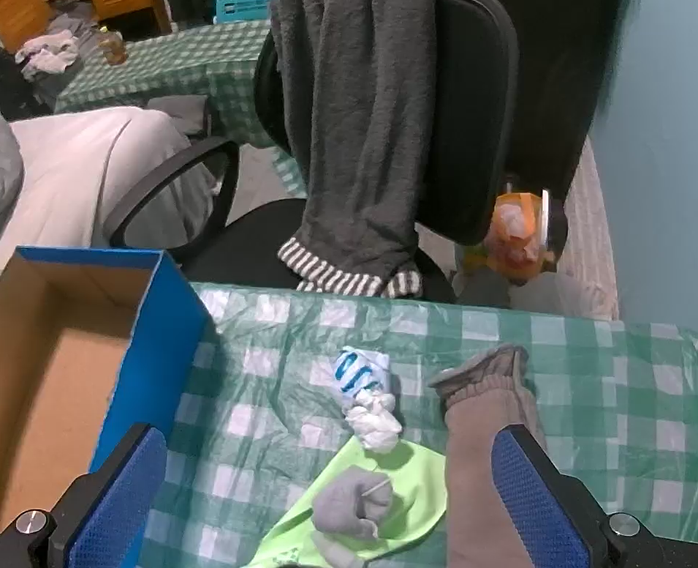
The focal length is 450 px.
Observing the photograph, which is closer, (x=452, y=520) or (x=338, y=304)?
(x=452, y=520)

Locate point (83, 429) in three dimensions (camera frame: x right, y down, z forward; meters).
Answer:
(-0.280, 0.151, 0.400)

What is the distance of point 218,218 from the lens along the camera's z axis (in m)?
0.847

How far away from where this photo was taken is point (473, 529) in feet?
0.930

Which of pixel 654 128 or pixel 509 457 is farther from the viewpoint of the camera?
pixel 654 128

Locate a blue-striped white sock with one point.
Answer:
[360,382]

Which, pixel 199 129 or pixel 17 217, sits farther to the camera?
pixel 199 129

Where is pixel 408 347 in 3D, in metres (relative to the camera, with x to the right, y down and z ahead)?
(0.057, 0.059, 0.420)

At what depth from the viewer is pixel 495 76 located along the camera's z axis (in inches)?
18.51

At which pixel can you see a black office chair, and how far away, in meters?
(466, 115), 0.526 meters

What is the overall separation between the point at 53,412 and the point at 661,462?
632mm

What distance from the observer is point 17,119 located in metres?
1.545

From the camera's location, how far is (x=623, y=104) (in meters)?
0.727

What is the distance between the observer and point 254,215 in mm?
852

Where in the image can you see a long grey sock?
(484,495)

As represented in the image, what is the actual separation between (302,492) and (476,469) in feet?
0.490

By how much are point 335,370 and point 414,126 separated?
372 millimetres

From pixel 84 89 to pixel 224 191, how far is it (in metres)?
1.343

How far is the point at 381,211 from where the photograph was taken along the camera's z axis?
2.276 ft

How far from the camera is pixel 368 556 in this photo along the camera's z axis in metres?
0.315

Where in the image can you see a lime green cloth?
(408, 495)

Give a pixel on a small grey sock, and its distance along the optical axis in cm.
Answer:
[349, 506], 30.0 cm
